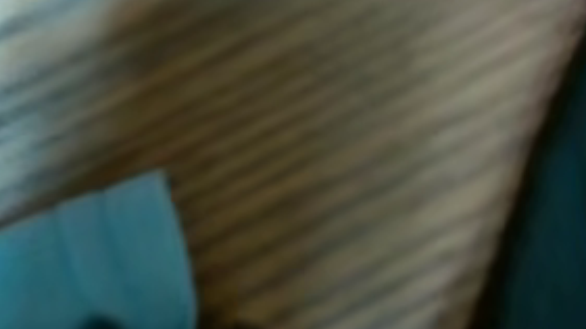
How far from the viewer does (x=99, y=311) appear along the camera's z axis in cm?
9.6

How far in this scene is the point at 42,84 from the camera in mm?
90

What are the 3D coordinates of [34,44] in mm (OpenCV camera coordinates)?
(-36, -17, 89)

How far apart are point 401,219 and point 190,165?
3.2 centimetres

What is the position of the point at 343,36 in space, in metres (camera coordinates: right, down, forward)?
(0.007, -0.018, 0.098)

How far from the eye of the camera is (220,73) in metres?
0.095

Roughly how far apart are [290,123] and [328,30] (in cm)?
1.4

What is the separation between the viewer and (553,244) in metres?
0.107

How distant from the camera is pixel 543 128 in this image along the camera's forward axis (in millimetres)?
107

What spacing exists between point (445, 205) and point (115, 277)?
4.9cm

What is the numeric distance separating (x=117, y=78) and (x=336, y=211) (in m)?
0.037

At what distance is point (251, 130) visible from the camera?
0.097m

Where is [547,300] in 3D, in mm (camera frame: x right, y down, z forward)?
(36, 19, 107)

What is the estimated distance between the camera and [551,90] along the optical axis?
10.7 cm

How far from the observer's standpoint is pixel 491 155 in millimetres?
106

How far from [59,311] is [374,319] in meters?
0.046

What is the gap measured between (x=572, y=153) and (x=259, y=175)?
4.5 centimetres

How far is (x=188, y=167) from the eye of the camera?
96 mm
